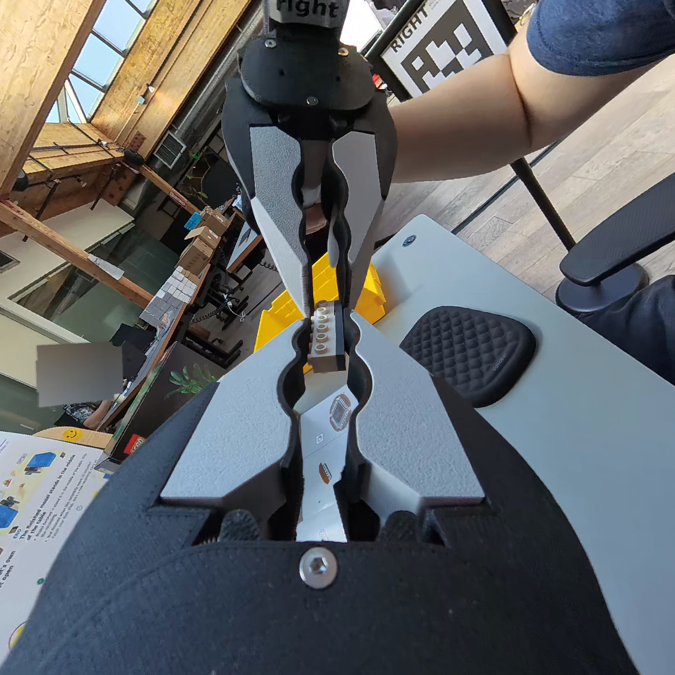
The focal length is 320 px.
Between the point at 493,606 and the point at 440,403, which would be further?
the point at 440,403

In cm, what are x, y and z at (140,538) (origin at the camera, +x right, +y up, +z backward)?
(-3.6, -3.7, -5.5)

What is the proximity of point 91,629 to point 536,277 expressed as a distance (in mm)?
1588

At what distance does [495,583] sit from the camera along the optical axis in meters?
0.048

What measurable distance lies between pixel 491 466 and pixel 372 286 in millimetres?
549

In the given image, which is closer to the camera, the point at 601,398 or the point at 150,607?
the point at 150,607

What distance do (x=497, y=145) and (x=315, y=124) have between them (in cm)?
25.8

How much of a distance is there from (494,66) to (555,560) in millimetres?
427

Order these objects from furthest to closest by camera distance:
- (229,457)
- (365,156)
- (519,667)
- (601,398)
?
(601,398) > (365,156) > (229,457) > (519,667)

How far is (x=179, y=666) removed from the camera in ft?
0.128

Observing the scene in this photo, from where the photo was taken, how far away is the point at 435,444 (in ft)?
0.245

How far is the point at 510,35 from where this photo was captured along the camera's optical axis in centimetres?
66.6

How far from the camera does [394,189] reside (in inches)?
120.87

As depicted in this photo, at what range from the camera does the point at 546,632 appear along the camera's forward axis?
0.043m

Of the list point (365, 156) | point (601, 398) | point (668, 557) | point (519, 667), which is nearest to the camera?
point (519, 667)

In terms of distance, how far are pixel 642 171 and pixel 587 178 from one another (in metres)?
0.198

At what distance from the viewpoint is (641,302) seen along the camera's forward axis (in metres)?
0.413

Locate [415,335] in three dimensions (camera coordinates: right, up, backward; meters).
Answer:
(0.118, 0.001, -0.491)

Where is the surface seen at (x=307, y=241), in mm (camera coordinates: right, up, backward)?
(-221, 689, -2308)

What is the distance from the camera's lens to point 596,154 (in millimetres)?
1518

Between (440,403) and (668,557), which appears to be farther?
(668,557)

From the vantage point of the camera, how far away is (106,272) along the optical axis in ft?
13.853

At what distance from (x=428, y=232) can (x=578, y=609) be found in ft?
2.301
